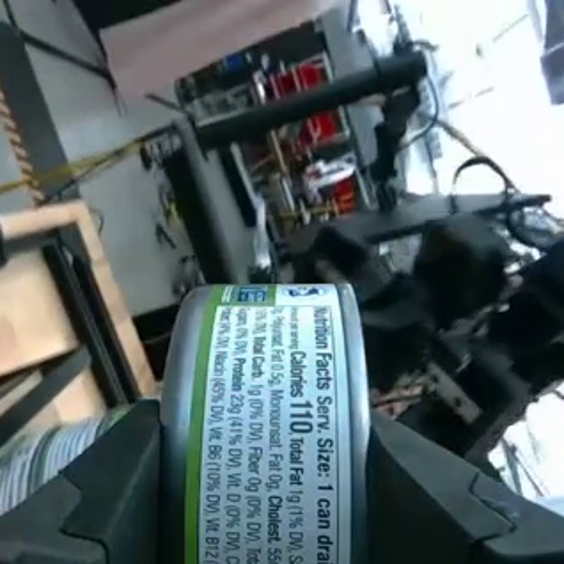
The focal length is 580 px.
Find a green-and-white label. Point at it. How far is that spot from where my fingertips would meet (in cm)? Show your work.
Where the fingertips would meet: pixel (253, 424), depth ≈ 11.0 cm
Green-and-white label: pixel (268, 548), depth ≈ 8.4 cm
Ahead = object depth - fingertip depth = 8.4 - 11.0 = -2.6 cm
Right of the fingertips ≈ 0.0 cm
Down from the fingertips ≈ 1.4 cm
Distance = √(ahead² + right² + down²) = √((-2.6)² + 0.0² + 1.4²) = 3.0 cm
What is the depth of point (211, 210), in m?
1.01
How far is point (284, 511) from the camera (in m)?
0.08
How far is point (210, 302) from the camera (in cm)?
10.5
